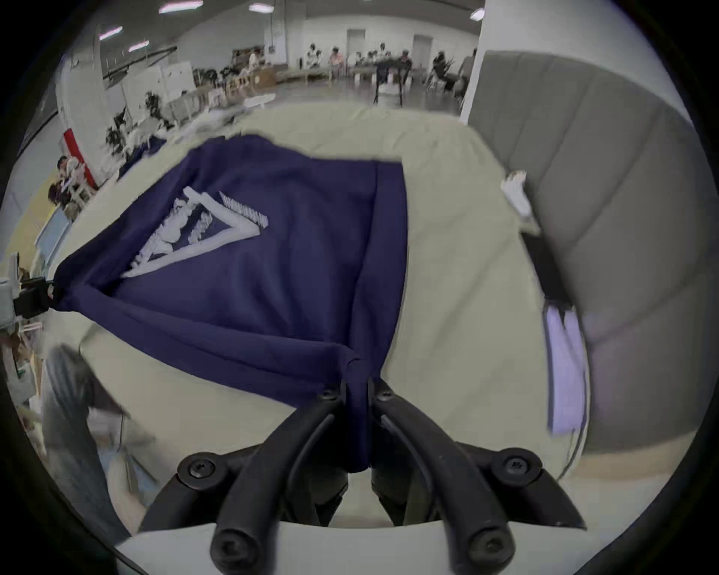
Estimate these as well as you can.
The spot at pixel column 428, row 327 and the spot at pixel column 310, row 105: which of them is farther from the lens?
spot at pixel column 310, row 105

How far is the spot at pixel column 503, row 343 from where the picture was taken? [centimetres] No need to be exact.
19

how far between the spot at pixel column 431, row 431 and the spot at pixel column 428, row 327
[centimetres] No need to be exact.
14

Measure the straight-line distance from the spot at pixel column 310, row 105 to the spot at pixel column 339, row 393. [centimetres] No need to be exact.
93

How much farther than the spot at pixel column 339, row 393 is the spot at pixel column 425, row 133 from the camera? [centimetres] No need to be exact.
38

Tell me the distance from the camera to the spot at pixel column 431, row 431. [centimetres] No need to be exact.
6

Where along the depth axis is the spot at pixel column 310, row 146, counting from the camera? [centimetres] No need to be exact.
38

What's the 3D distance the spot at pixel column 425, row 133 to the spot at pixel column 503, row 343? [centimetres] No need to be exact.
56

